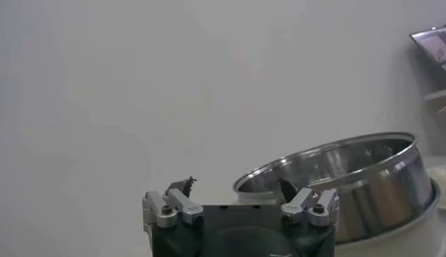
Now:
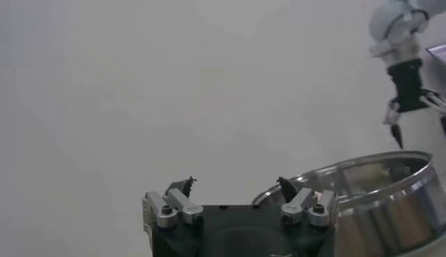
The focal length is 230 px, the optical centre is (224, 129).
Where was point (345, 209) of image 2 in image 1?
[328, 189]
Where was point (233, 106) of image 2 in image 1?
[217, 87]
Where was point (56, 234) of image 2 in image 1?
[28, 219]
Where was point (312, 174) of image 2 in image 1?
[296, 156]
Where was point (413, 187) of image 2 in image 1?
[396, 167]
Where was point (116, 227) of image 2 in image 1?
[94, 211]
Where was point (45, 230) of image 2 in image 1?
[16, 216]
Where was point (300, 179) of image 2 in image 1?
[283, 161]
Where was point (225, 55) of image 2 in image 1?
[209, 32]
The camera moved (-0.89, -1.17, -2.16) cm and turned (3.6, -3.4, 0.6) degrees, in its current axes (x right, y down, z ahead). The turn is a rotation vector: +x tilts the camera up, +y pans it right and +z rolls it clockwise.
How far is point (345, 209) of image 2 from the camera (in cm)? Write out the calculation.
Match in image 1: (328, 189)
Lens distortion: small
Without the rotation = (328, 189) rotated by (-3.6, 3.4, -0.6) degrees = (348, 206)
Disparity in x = 348 - 345 = 3 px, too small to triangulate
Estimated depth: about 27.2 cm
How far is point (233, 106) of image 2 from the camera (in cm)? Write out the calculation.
Match in image 1: (217, 87)
Lens distortion: small
Without the rotation = (217, 87) rotated by (-3.6, 3.4, -0.6) degrees = (230, 102)
Disparity in y = 102 - 106 = -4 px, too small to triangulate
Estimated depth: about 72.1 cm
